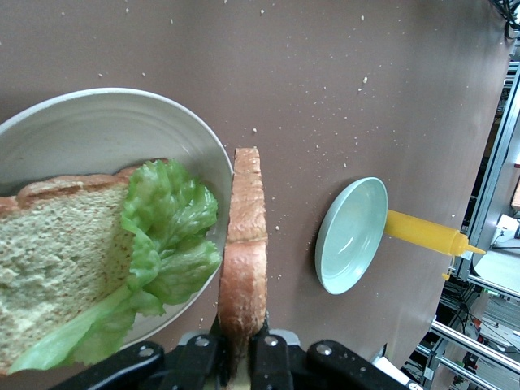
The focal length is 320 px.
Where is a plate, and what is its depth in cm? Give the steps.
Location: (353, 225)
Opposite edges: (327, 291), (373, 177)
Size in the image = √((373 − 327)² + (291 − 177)²) = 123 px
Physical size ≈ 20.1 cm
Distance = focal length × physical size / size in the image = 320 × 20.1 / 123 = 52.3 cm
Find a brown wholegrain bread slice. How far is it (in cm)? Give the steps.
Location: (242, 288)
Opposite edges: (223, 261), (266, 262)
Size in the image = √((266 − 223)² + (262 − 261)²) = 43 px
Physical size ≈ 1.6 cm
Distance = focal length × physical size / size in the image = 320 × 1.6 / 43 = 11.9 cm
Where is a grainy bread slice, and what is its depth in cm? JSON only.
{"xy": [66, 247], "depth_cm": 19.2}
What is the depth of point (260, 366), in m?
0.096
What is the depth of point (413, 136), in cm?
65.3
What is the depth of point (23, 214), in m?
0.171
